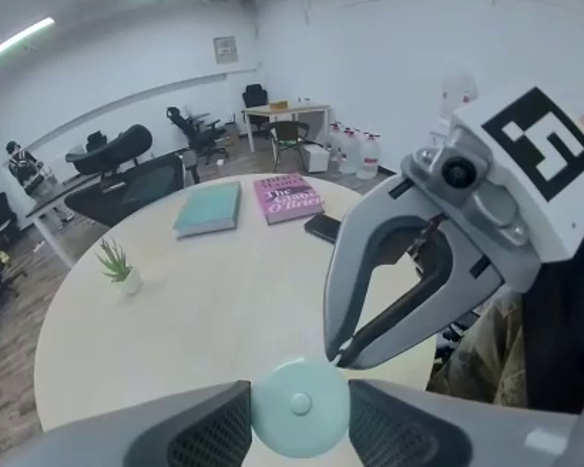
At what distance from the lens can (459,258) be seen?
98mm

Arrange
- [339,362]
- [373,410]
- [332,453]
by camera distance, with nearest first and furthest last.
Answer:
[373,410] < [339,362] < [332,453]

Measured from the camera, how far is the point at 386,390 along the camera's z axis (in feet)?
0.26

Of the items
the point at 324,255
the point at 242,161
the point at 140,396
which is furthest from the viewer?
the point at 242,161

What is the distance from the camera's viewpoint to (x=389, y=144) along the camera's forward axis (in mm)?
2512

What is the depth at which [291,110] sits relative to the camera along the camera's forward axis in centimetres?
298.0

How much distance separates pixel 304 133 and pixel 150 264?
2806 mm

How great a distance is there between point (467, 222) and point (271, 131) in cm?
306.2

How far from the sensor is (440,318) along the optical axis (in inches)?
3.57

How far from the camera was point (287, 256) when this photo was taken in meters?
0.46

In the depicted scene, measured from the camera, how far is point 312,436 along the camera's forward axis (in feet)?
0.28

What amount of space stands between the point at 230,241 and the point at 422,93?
254.9cm

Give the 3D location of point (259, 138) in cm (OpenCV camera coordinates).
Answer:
(-70.0, -209.8, 468.9)

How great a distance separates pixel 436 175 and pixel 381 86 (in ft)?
9.81

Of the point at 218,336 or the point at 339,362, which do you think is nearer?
the point at 339,362

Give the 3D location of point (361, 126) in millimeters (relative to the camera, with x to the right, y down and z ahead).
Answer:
(919, -1497, 2813)

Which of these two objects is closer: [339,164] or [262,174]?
[262,174]

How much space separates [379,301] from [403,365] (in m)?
0.12

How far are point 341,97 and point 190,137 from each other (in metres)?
2.44

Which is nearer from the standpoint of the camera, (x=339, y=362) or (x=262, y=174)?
(x=339, y=362)

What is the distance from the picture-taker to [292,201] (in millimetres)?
597

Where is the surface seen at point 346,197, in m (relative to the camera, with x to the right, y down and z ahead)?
(0.167, -0.115, 0.659)

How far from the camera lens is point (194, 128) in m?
3.38
